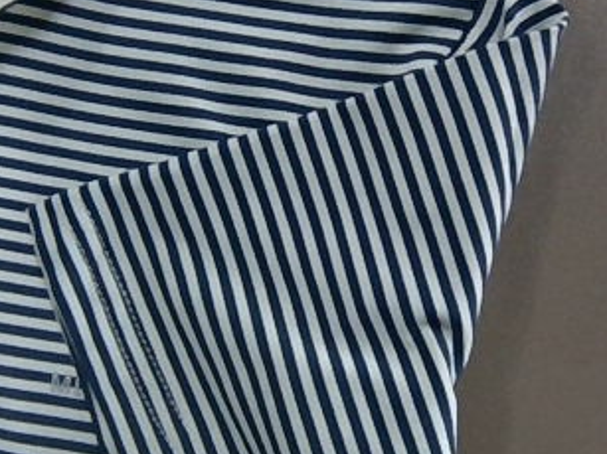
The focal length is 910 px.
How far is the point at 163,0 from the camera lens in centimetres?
28.6

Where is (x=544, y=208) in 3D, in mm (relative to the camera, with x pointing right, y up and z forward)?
(71, 6, 266)

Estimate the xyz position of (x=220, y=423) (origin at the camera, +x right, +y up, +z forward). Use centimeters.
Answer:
(-2.4, -5.8, 27.0)

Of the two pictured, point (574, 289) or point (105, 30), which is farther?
point (105, 30)

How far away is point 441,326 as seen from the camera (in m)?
0.255

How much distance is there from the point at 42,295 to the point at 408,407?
0.115 meters

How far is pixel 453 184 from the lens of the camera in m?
0.260

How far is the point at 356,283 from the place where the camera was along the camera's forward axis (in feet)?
0.859

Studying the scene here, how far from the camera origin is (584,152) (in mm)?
266

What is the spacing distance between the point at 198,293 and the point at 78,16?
9.4 cm

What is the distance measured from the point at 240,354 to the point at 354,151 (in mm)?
68

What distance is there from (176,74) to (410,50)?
71mm

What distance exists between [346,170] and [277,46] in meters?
0.044

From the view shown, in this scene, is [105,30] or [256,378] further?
[105,30]

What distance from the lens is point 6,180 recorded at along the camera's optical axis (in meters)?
0.288

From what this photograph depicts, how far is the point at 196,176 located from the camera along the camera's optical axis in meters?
0.277

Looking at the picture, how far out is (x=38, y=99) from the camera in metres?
0.289

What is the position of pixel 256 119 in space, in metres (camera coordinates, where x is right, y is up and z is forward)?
(-0.014, 0.032, 0.278)

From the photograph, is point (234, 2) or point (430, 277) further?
point (234, 2)

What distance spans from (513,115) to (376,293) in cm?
6.4

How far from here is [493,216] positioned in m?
0.257
